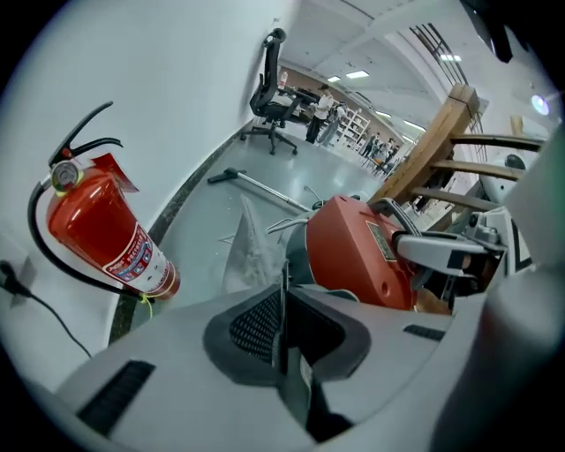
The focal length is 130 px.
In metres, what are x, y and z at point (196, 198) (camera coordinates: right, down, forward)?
(-0.432, -0.126, 0.596)

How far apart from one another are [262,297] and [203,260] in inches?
18.19

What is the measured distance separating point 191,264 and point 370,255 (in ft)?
1.73

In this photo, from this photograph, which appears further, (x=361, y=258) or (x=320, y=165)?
(x=320, y=165)

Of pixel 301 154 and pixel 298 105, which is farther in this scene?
pixel 301 154

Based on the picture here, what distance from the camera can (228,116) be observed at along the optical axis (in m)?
0.78

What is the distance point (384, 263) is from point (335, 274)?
5.7 cm

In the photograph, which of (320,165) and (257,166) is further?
(320,165)

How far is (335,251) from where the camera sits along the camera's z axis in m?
0.13

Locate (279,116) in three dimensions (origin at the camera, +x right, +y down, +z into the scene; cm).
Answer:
(-2.8, -101.6, 105.8)

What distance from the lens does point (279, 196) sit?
2.426 feet

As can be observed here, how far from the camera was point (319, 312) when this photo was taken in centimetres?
6.8

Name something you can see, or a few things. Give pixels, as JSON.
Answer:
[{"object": "red fire extinguisher", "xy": [97, 230]}, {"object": "dust bag", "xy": [252, 251]}]

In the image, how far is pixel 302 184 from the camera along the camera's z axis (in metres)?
1.08

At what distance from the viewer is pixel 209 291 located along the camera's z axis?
387 mm

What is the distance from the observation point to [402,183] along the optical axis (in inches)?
26.35

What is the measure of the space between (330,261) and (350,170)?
244.6cm

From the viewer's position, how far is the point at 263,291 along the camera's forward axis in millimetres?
91
